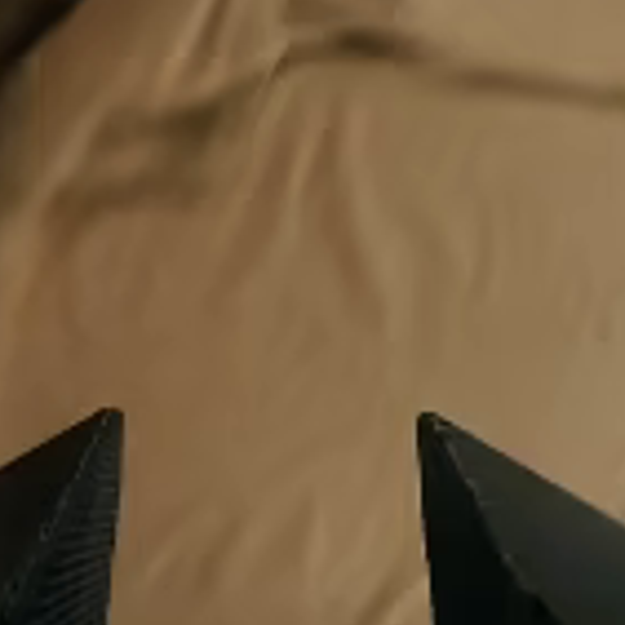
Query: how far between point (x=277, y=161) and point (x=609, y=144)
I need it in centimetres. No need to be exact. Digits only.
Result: 23
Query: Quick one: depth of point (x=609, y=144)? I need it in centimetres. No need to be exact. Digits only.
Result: 54
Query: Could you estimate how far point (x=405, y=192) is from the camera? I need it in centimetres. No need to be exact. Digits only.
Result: 44
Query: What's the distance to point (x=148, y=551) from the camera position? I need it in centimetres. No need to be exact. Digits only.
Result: 38
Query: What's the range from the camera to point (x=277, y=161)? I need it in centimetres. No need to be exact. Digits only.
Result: 39
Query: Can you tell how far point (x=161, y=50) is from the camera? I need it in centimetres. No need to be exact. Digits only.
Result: 35
